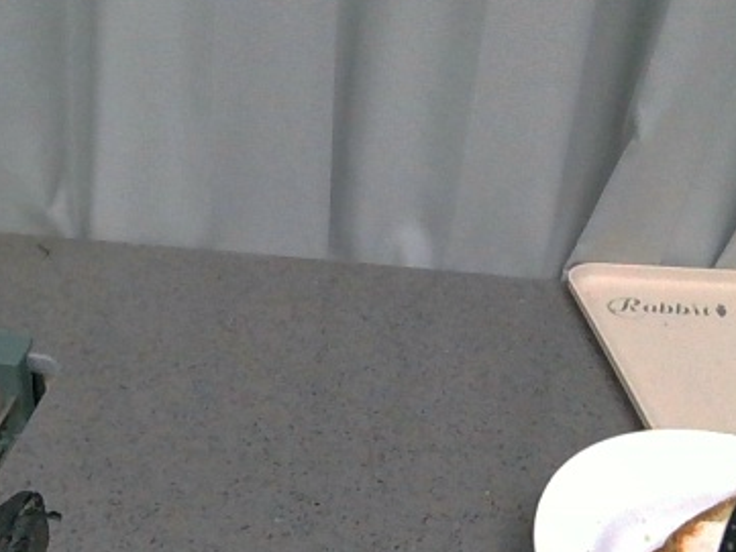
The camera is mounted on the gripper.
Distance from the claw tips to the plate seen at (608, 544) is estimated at 0.353m.
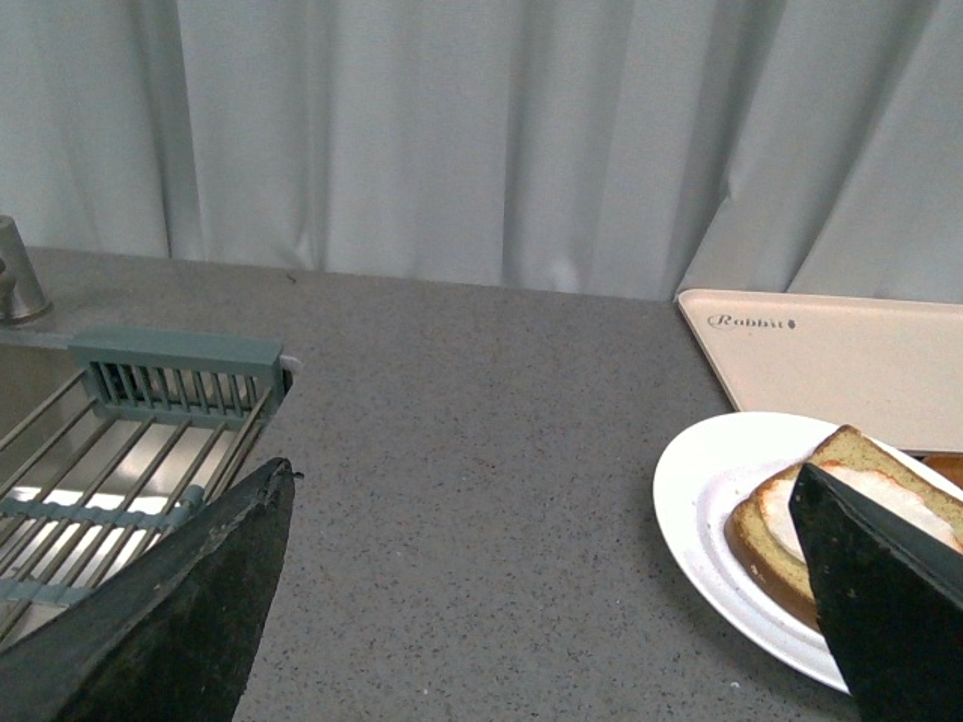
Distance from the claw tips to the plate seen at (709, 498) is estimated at 0.353m.
